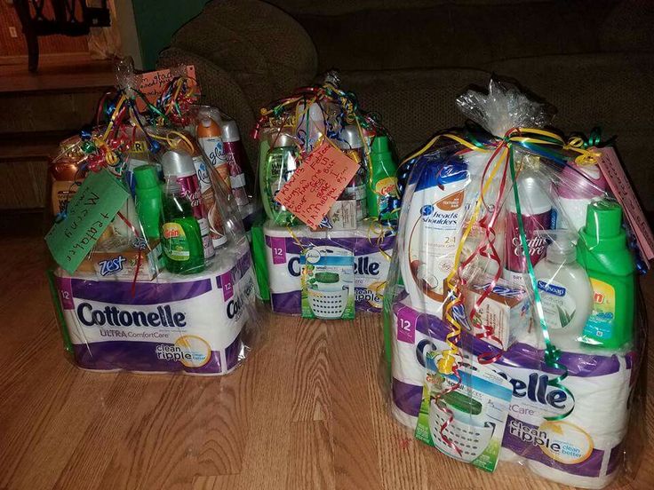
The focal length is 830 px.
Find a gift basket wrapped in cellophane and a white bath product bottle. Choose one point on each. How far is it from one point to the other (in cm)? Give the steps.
Gift basket wrapped in cellophane: pixel (514, 297), depth ~ 111.8 cm
White bath product bottle: pixel (434, 231), depth ~ 118.9 cm
Offset across the image ~ 13.4 cm
Depth offset = 118.9 - 111.8 = 7.1 cm
Straight-line distance = sqrt(offset across the image**2 + depth offset**2) = sqrt(13.4**2 + 7.1**2) = 15.2 cm
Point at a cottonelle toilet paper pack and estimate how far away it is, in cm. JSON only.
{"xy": [531, 400], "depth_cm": 113.5}
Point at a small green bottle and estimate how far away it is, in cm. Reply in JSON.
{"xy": [607, 276], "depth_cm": 108.8}
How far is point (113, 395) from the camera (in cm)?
140.7
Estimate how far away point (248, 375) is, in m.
1.438
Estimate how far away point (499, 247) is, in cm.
117.1
